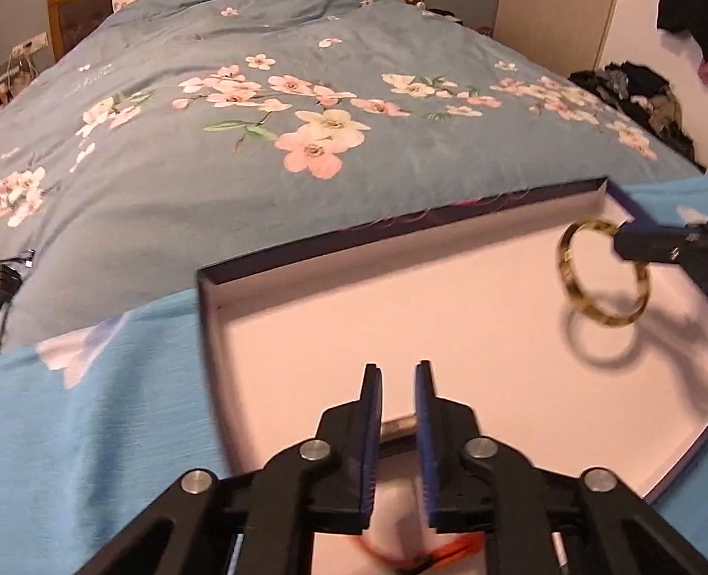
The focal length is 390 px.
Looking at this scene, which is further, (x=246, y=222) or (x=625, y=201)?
(x=246, y=222)

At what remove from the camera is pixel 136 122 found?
0.432m

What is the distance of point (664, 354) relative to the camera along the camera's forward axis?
179mm

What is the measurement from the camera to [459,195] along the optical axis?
405mm

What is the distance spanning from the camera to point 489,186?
0.416 m

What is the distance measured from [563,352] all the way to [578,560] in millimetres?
152

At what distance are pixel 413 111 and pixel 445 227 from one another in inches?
16.22

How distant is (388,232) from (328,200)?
0.183 m

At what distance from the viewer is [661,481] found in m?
0.127

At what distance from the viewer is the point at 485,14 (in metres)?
1.965

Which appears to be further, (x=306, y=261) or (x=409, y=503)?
(x=306, y=261)

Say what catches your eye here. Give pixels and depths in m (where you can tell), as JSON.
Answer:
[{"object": "watch", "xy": [442, 553], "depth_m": 0.124}, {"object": "bangle", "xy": [564, 260]}, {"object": "tray", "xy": [393, 234], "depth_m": 0.209}]

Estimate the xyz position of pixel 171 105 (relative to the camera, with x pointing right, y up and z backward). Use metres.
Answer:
(-0.258, 0.245, -0.450)

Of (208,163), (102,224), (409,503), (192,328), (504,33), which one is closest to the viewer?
(409,503)

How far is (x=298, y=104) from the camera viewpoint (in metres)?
0.484

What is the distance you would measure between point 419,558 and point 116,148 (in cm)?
51.0

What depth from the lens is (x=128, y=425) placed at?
0.153 metres

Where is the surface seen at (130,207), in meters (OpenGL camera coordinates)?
(-0.226, 0.077, -0.336)
